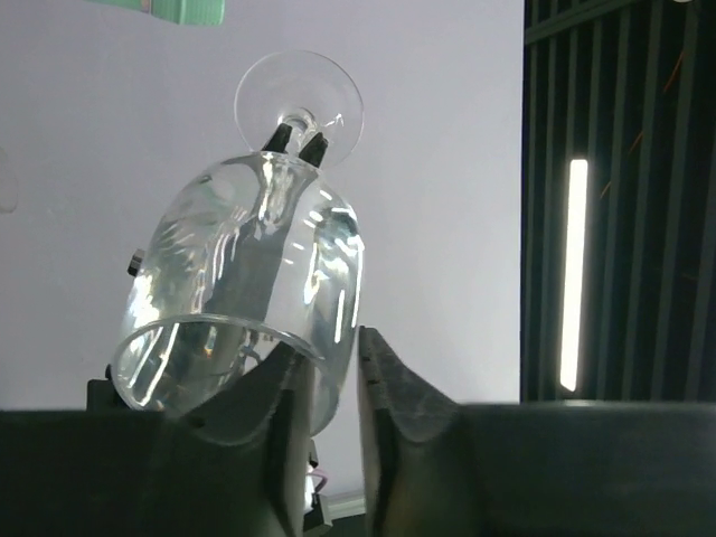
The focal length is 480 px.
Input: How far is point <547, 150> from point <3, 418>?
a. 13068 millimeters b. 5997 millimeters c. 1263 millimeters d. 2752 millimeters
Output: d
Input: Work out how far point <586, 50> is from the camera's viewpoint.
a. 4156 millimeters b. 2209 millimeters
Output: b
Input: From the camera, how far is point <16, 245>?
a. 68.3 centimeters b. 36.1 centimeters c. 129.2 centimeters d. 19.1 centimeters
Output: a
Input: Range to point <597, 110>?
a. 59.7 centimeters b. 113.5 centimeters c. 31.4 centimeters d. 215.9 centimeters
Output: d
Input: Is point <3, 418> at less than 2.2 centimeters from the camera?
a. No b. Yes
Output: a
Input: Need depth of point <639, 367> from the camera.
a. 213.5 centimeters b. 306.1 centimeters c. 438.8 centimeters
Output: a
